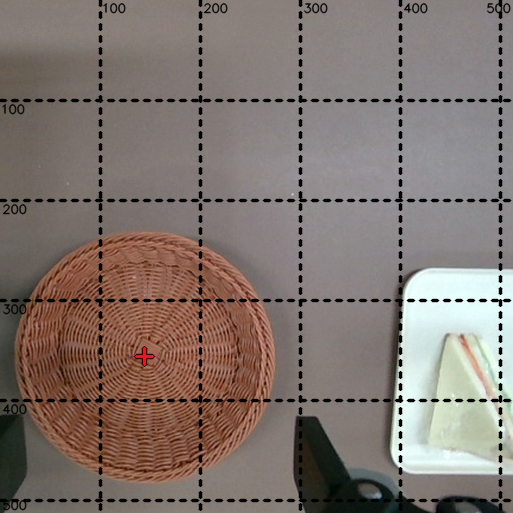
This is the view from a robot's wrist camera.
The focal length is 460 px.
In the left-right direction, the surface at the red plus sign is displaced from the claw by 5 cm left.
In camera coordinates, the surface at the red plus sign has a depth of 56 cm.
